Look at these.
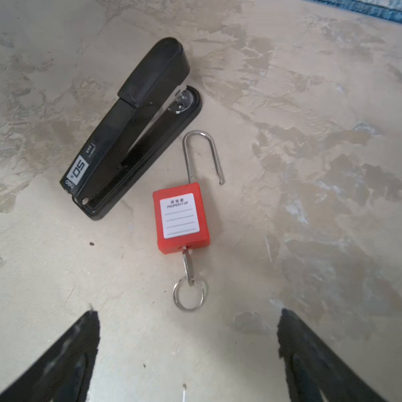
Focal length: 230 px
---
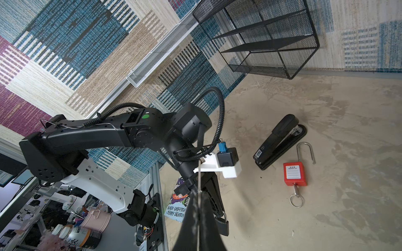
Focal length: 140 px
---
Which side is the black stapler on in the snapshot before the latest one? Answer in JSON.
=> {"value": "left"}
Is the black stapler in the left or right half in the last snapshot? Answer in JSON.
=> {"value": "right"}
